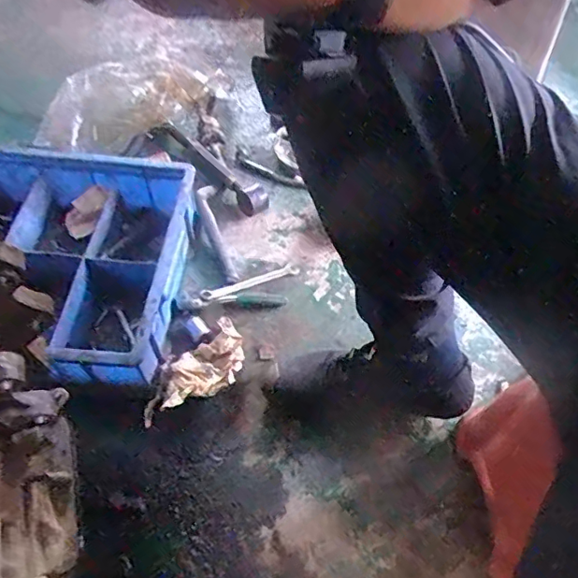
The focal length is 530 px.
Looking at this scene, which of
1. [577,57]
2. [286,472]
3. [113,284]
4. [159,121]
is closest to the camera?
[286,472]

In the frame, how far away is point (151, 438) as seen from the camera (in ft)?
1.950

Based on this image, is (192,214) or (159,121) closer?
(192,214)

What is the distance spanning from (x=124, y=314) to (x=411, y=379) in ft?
1.172

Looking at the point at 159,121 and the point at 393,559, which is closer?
the point at 393,559

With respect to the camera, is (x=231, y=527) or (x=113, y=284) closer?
(x=231, y=527)

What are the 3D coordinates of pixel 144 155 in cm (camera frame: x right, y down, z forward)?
(-21.0, -19.2, 83.5)

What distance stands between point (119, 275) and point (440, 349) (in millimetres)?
405

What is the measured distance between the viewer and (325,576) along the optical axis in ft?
1.777

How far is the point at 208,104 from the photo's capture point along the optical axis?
95.1 centimetres

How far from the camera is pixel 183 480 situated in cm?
57.9

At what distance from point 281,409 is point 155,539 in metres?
0.202

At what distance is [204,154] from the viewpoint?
2.925 feet

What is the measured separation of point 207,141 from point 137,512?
59.3 centimetres

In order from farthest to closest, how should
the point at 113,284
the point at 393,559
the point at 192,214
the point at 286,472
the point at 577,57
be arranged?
the point at 577,57, the point at 192,214, the point at 113,284, the point at 286,472, the point at 393,559

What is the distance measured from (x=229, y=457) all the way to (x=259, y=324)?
18.9cm

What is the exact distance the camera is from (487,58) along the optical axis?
0.373m

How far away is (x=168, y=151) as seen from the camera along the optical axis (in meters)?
0.863

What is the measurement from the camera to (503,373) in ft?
2.219

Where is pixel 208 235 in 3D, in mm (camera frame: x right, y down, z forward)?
(-115, -75, 799)

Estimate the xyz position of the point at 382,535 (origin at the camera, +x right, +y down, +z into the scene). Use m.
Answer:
(0.105, 0.280, 0.564)

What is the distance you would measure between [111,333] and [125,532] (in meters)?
0.231

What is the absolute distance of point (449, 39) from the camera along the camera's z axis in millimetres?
366
